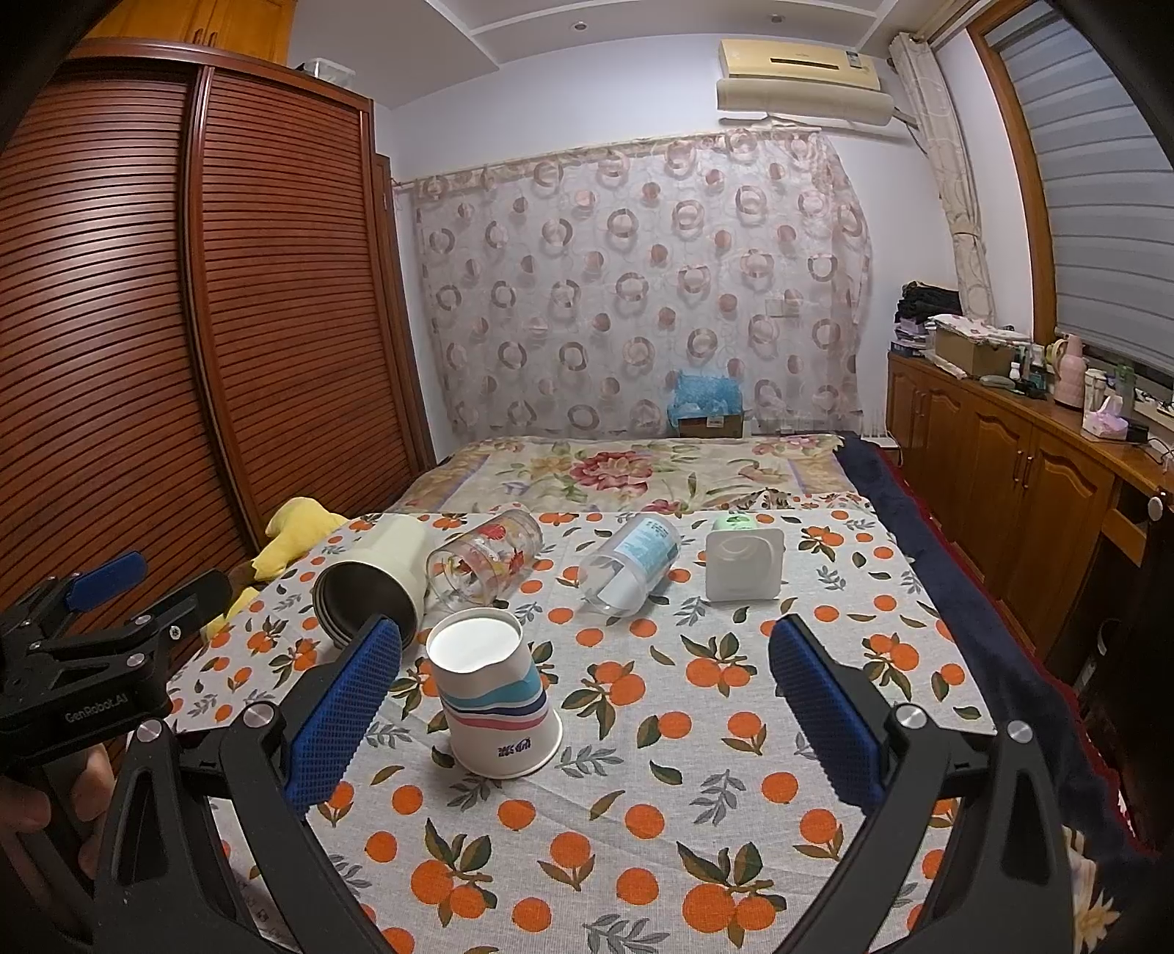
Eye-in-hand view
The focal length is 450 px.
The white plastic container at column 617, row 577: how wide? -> 5.3 cm wide.
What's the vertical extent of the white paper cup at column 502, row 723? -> It stands 8.4 cm high.
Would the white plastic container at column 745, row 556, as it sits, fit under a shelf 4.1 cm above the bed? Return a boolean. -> False
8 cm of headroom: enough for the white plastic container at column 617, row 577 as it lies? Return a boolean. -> True
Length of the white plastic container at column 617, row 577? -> I'd put the white plastic container at column 617, row 577 at 9.4 cm.
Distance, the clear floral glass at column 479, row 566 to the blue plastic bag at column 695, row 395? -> 190.7 cm
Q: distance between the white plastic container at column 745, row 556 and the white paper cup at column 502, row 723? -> Approximately 22.1 cm.
